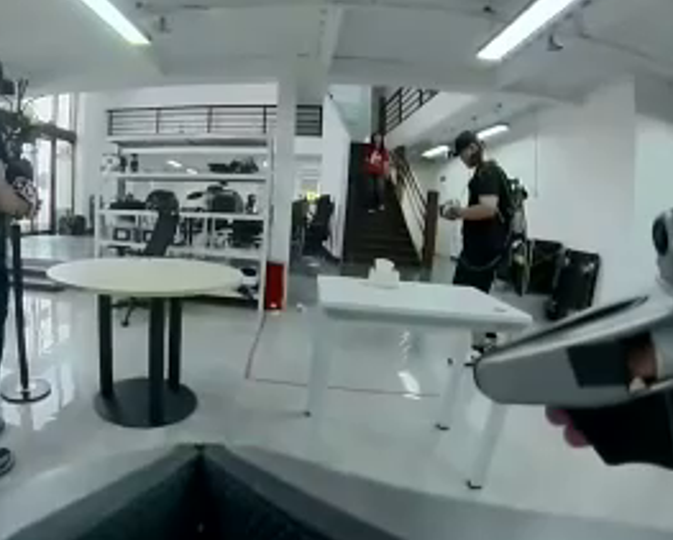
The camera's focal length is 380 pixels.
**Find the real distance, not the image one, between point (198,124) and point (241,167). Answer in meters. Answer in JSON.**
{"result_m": 1.72}

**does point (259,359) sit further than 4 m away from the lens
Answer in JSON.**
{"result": false}

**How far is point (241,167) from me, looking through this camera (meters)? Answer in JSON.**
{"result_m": 3.78}

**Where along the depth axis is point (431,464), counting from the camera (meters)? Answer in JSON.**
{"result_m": 1.70}

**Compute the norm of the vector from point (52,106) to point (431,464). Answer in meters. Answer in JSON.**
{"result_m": 5.75}

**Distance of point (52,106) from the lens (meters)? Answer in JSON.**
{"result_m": 4.06}

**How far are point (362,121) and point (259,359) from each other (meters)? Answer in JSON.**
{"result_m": 4.49}

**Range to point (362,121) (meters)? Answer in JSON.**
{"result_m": 5.94}

